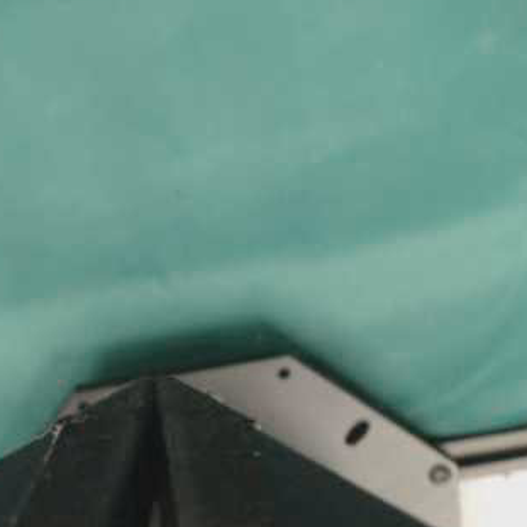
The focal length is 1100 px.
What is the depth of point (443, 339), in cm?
43.9
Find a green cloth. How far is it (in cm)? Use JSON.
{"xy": [134, 149], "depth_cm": 41.1}
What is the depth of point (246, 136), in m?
0.41
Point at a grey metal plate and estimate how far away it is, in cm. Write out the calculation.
Position in the image: (336, 422)
Edges: (230, 364), (459, 507)
Apparent span = √((459 − 230)² + (507 − 364)²) = 270 px
Actual span ≈ 10.6 cm
Distance from the camera = focal length × actual span / apparent span = 1100 × 10.6 / 270 = 43.2 cm
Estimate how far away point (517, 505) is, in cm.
43.1
